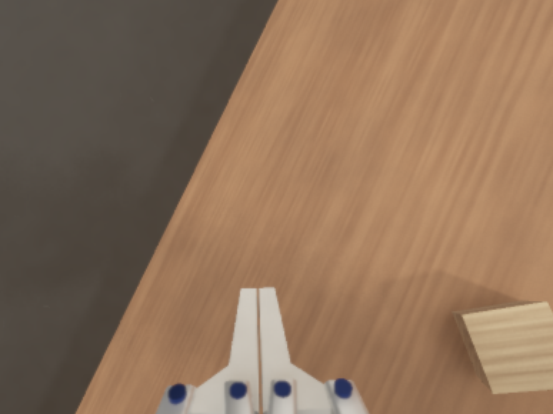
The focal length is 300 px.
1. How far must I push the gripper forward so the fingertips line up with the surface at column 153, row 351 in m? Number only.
0.079
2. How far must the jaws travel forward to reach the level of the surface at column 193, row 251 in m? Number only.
0.110
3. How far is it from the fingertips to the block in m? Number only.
0.106
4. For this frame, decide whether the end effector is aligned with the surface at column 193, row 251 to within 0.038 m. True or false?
false
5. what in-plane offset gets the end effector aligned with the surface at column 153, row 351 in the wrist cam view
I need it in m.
left 0.079 / down 0.103
